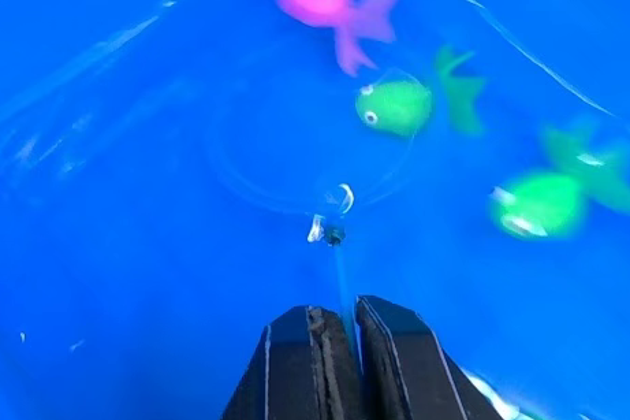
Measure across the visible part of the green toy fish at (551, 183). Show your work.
Real span ≈ 3.7 cm
Edge pixels: (494, 199), (627, 163)
Span in the image = √((627 − 494)² + (199 − 163)²) = 138 px
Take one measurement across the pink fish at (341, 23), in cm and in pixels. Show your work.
Real span ≈ 3.2 cm
Edge pixels: (290, 15), (394, 33)
Span in the image = √((394 − 290)² + (33 − 15)²) = 106 px
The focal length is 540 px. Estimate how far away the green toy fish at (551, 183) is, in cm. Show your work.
Depth = focal length × real span / span in the image = 540 × 3.7 / 138 = 14.5 cm
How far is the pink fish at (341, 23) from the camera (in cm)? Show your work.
Depth = focal length × real span / span in the image = 540 × 3.2 / 106 = 16.3 cm
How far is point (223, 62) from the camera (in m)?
0.161
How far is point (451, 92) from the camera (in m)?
0.153
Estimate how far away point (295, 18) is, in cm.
16.4
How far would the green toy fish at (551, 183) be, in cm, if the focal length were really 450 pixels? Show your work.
Depth = focal length × real span / span in the image = 450 × 3.7 / 138 = 12.1 cm
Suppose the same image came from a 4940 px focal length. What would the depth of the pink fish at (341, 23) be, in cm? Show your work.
Depth = focal length × real span / span in the image = 4940 × 3.2 / 106 = 149.1 cm
